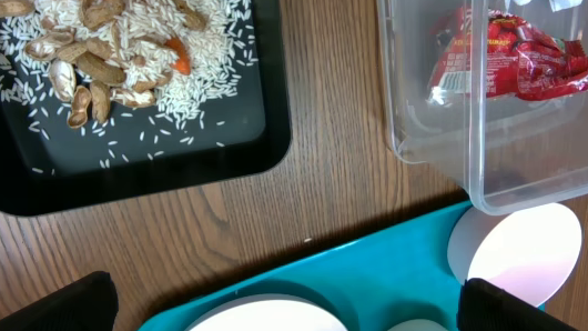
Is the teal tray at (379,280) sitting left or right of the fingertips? The answer is right.
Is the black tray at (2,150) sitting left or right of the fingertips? The answer is left.
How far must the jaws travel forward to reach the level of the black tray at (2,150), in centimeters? I'd say 13.6cm.
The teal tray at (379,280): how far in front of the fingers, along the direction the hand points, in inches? Around 7.5in to go.
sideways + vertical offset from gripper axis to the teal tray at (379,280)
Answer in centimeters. The gripper should go 8.8cm to the right and 18.0cm down.
